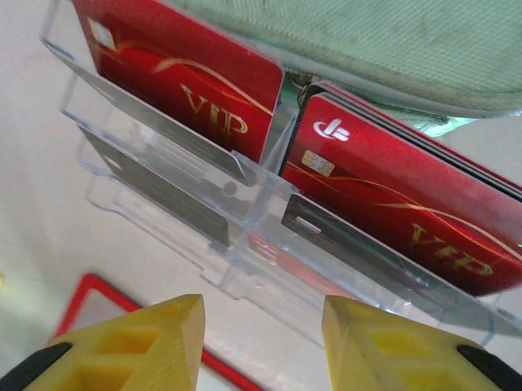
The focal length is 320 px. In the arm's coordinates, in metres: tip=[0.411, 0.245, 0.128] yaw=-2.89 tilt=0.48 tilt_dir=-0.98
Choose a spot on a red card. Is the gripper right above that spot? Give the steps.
Red card: at (205, 79)
Where the gripper would land: (293, 245)
Error right in the image ≈ -0.023 m
Error up in the image ≈ 0.073 m
Image right, in the arm's axes = (cos(yaw), sin(yaw)) = (cos(-2.89), sin(-2.89)) = (-0.969, -0.249)
Image up, in the arm's axes = (-sin(yaw), cos(yaw)) = (0.249, -0.969)
Move = error right · image right + error up · image up = -0.023 · (-0.969, -0.249) + 0.073 · (0.249, -0.969) = (0.040, -0.065) m
Target = tip + move = (0.411, 0.245) + (0.040, -0.065) = (0.451, 0.180) m
Length of the move = √(0.040² + (-0.065)²) = 0.076 m
Lined up (within 0.02 m)? 0.076 ≥ 0.02, so no
